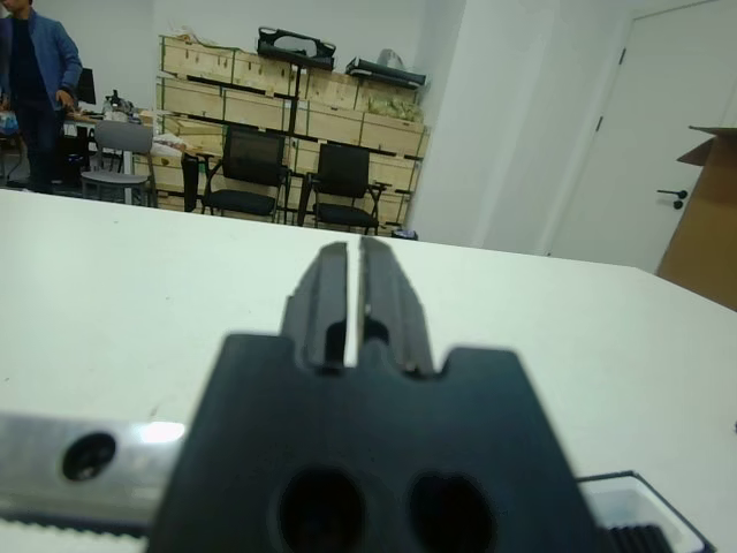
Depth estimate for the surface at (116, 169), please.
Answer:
~2.34 m.
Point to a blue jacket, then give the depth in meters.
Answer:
(53, 55), 1.93 m
